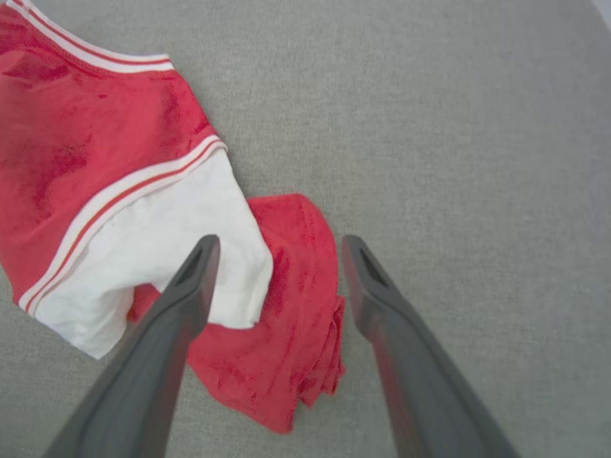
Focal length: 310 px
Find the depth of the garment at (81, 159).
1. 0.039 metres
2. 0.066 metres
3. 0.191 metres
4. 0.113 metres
3.
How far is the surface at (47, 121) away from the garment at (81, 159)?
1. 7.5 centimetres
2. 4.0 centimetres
2.
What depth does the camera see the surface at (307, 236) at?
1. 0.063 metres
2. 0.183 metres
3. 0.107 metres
2.
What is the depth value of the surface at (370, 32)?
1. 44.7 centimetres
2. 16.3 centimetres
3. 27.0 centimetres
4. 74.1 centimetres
3.
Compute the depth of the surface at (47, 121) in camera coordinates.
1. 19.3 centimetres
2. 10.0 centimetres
1.
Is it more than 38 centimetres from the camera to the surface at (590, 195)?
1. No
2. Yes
1.
